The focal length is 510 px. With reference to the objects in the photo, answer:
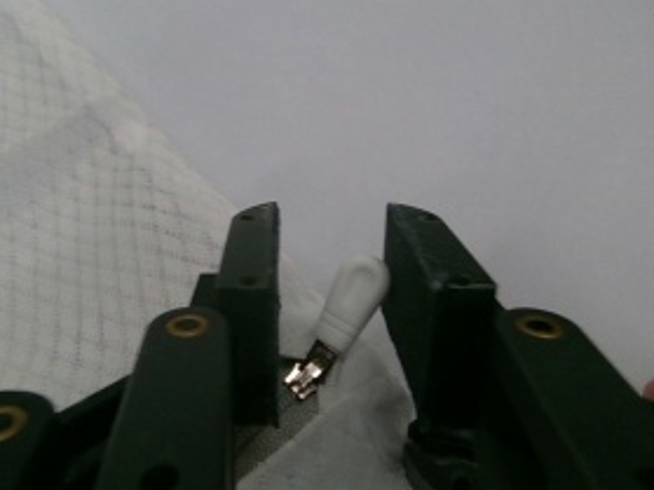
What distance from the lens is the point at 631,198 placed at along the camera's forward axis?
0.217 meters

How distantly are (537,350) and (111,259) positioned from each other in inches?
4.53

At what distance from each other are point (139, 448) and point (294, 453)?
0.247ft

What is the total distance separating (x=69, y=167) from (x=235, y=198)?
0.052 meters

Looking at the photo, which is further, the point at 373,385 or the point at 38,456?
the point at 373,385

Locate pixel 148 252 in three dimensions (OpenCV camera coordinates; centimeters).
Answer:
(-5.3, 0.2, 14.6)

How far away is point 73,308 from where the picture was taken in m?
0.133

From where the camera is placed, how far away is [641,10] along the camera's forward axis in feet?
0.900

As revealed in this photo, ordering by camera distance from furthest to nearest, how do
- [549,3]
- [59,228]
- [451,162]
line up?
1. [549,3]
2. [451,162]
3. [59,228]

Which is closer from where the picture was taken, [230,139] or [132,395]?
[132,395]

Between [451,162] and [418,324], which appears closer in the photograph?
[418,324]

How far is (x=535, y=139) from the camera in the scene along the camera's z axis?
21.5 centimetres

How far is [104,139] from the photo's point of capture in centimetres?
15.5

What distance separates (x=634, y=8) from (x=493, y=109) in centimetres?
12.5

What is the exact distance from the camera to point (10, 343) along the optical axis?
12.5 centimetres

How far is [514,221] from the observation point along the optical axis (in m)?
0.195

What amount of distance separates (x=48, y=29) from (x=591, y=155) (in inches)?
8.50

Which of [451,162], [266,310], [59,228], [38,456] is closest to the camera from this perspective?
[38,456]

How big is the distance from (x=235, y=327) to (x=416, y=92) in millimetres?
156

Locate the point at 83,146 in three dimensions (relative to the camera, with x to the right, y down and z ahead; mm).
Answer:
(-76, -31, 151)

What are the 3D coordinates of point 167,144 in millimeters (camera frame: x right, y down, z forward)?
(-53, -33, 162)

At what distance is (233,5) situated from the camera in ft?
0.642

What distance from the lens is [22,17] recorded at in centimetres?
16.2
